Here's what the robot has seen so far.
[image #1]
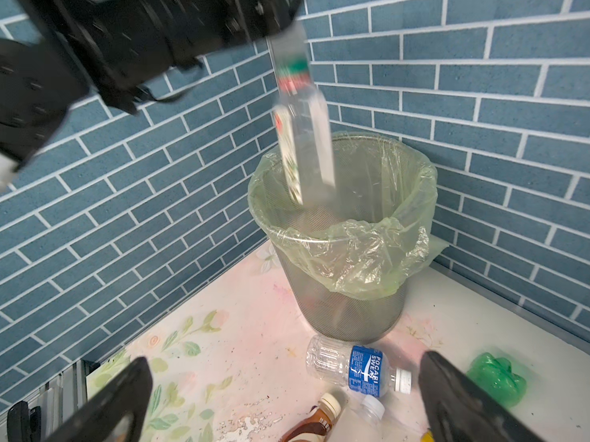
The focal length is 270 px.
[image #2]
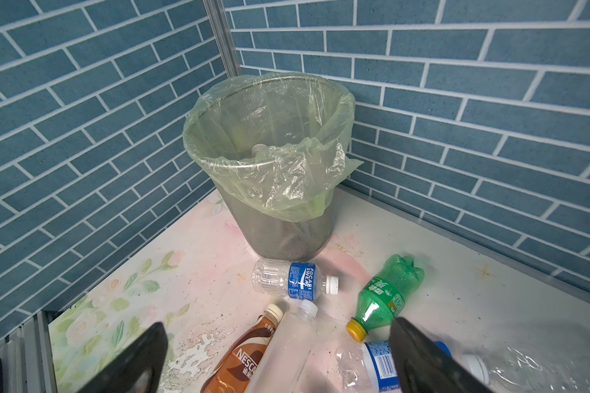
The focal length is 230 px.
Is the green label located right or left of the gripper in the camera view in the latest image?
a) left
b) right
b)
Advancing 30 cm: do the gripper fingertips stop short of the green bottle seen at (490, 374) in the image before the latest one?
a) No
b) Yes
a)
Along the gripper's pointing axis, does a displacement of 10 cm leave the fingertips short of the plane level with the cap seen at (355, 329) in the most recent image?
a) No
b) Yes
b)
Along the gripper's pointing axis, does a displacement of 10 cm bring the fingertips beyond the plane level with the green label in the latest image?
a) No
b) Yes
a)
